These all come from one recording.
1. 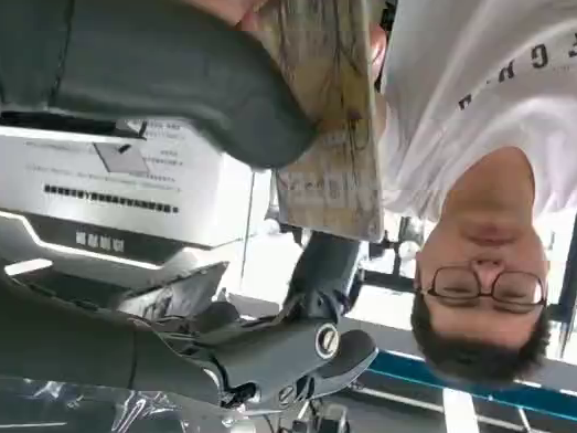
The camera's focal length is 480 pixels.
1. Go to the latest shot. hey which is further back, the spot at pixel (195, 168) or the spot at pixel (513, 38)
spot at pixel (195, 168)
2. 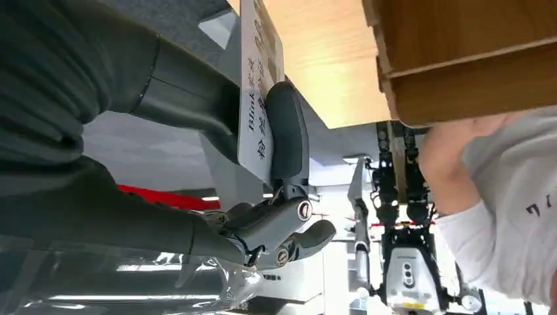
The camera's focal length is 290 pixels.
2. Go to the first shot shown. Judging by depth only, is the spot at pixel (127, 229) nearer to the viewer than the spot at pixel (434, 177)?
no
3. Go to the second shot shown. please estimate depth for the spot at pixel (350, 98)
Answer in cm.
43
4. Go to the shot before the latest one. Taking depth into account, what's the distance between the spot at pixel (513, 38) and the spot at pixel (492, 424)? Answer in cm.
370
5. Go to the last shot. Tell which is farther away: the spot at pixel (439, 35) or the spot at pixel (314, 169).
spot at pixel (314, 169)
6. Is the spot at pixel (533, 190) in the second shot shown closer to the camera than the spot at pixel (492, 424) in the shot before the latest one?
yes
